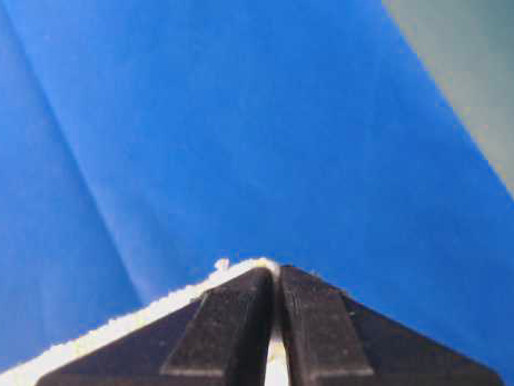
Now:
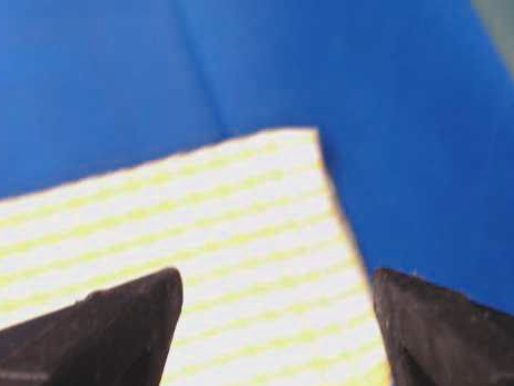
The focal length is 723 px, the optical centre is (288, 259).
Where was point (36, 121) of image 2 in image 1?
out of view
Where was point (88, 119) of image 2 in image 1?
out of view
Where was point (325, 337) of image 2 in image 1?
hidden
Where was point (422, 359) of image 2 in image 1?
on the gripper
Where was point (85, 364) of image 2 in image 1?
on the gripper
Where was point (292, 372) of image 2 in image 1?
out of view
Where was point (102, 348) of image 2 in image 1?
on the gripper
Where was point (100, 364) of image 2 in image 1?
on the gripper
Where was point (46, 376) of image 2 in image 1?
on the gripper
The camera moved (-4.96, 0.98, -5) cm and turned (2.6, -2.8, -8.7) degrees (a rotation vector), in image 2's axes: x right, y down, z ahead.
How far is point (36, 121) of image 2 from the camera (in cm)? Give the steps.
Match in image 1: out of view, so can't triangulate
Depth: about 36.6 cm
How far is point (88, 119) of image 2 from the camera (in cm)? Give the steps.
Match in image 1: out of view, so can't triangulate
Depth: about 36.7 cm
